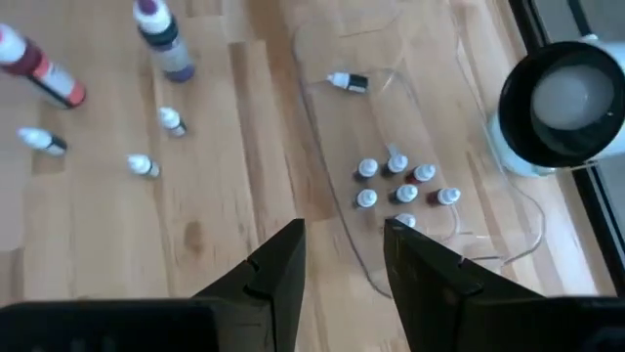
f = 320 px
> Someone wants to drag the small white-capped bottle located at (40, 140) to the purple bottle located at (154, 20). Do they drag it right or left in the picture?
right
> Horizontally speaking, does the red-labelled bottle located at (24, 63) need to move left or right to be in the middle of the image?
right
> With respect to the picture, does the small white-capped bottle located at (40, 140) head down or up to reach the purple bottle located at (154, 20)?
up
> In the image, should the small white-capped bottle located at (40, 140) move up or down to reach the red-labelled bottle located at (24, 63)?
up
